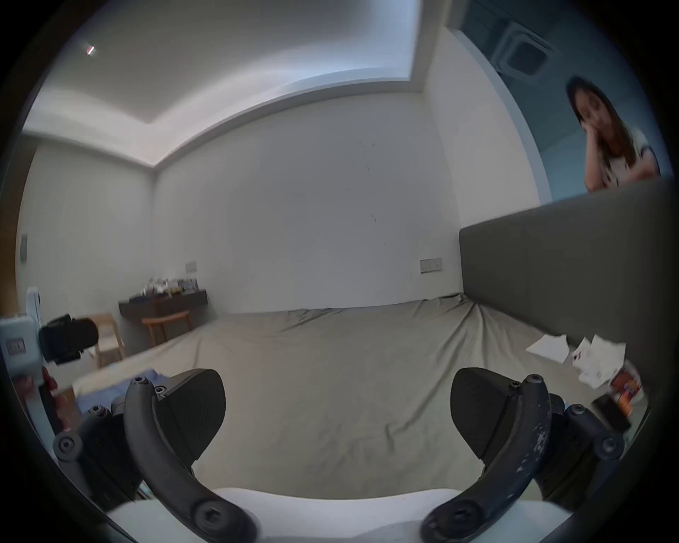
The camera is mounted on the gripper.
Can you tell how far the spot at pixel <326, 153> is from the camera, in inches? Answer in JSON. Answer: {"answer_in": 56.3}
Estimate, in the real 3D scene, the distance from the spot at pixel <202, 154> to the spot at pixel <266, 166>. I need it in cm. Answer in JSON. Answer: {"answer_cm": 91.0}
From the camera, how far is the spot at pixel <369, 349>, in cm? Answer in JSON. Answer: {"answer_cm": 76.7}
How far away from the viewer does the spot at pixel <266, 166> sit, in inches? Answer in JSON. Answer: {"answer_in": 59.0}
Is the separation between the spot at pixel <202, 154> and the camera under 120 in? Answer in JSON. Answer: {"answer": true}
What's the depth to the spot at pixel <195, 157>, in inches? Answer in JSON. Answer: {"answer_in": 62.4}
